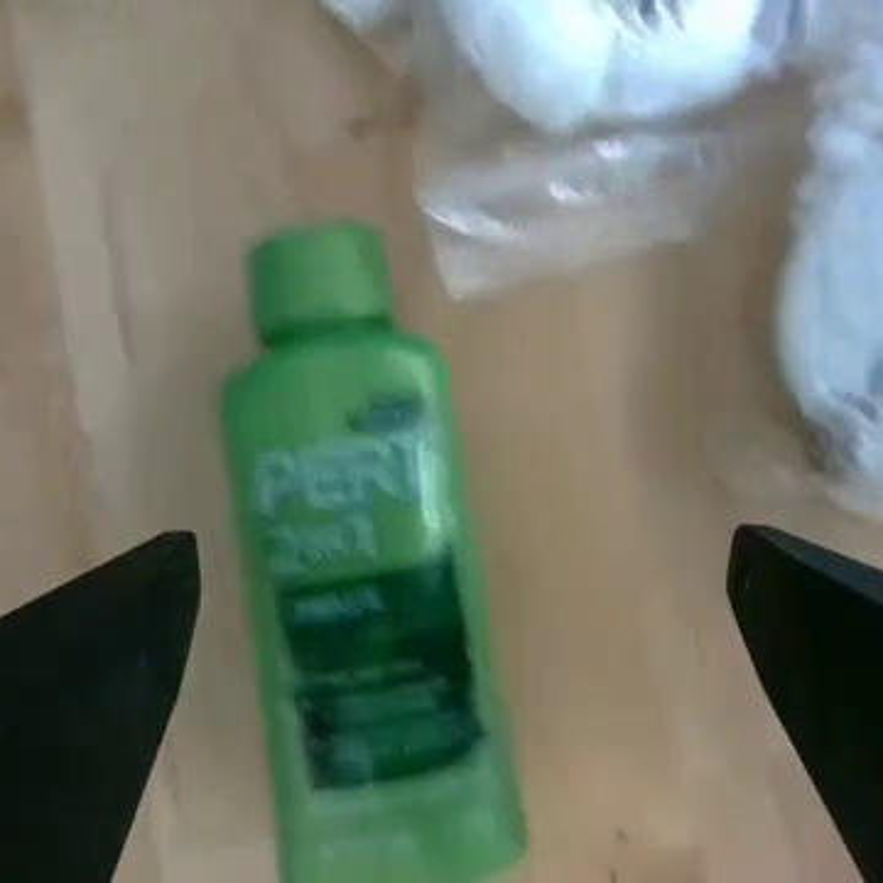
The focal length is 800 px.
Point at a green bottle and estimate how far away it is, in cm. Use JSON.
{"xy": [388, 732], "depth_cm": 10.8}
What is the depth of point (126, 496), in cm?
13.9
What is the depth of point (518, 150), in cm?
11.7
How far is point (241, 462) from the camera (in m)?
0.114
